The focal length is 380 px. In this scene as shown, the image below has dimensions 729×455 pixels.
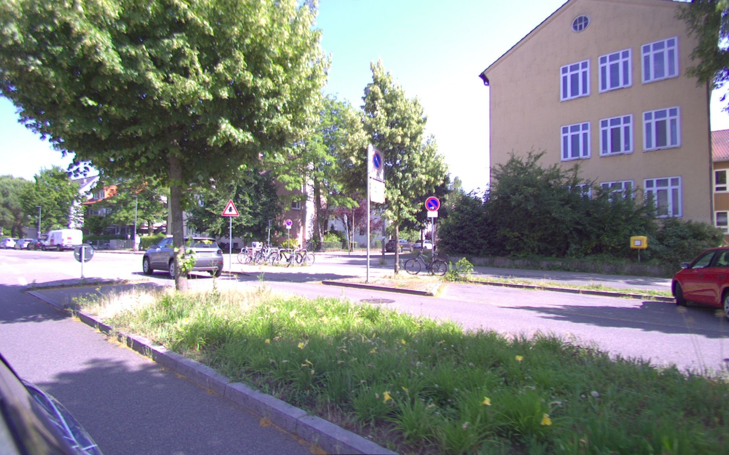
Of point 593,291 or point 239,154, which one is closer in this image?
point 239,154

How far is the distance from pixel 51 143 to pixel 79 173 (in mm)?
716

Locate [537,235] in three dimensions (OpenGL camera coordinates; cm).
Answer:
(827, -43, -1758)

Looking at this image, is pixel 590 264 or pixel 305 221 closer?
pixel 590 264

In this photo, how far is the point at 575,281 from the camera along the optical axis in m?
14.2

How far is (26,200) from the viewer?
5599 centimetres

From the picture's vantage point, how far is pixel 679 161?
19251mm

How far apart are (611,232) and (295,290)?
13488mm

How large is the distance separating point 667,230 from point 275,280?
19.8m

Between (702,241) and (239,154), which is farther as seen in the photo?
(702,241)

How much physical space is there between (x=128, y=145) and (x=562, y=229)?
16.4 metres

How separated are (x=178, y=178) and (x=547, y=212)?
1510 cm

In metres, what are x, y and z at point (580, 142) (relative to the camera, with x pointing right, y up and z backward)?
(13.01, 4.77, -22.24)

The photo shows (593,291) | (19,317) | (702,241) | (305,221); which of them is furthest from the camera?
(305,221)

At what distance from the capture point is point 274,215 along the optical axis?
41401 millimetres

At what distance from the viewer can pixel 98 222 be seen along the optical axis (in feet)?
171

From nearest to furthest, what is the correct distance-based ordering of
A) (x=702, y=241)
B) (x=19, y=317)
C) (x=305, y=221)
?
1. (x=19, y=317)
2. (x=702, y=241)
3. (x=305, y=221)

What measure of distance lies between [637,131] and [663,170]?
8.00ft

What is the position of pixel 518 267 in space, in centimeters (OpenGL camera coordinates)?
(758, -191, -1803)

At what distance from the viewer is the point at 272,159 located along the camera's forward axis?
298 inches

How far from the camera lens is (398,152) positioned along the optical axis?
13.6m

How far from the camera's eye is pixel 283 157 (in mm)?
7802

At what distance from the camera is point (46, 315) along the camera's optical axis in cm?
745
